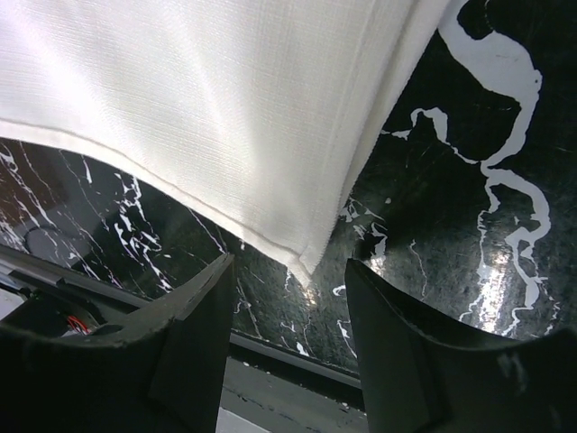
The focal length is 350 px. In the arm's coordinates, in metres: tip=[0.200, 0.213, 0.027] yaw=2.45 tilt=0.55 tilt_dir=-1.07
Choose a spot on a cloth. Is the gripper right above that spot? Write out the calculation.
Cloth: at (247, 107)
Where the gripper would land: (298, 252)
Gap right in the picture: about -0.020 m
Gap up in the picture: about 0.062 m
Picture right, in the arm's axes = (cos(yaw), sin(yaw)) = (cos(2.45), sin(2.45)) = (-0.770, 0.638)
Picture up, in the arm's axes = (-sin(yaw), cos(yaw)) = (-0.638, -0.770)
Move = gap right * picture right + gap up * picture up = -0.020 * (-0.770, 0.638) + 0.062 * (-0.638, -0.770) = (-0.024, -0.060) m
New position = tip + move = (0.200, 0.213) + (-0.024, -0.060) = (0.176, 0.153) m
Distance to move = sqrt((-0.024)^2 + (-0.060)^2) = 0.065 m
Lined up (within 0.02 m)? 0.065 >= 0.02, so no
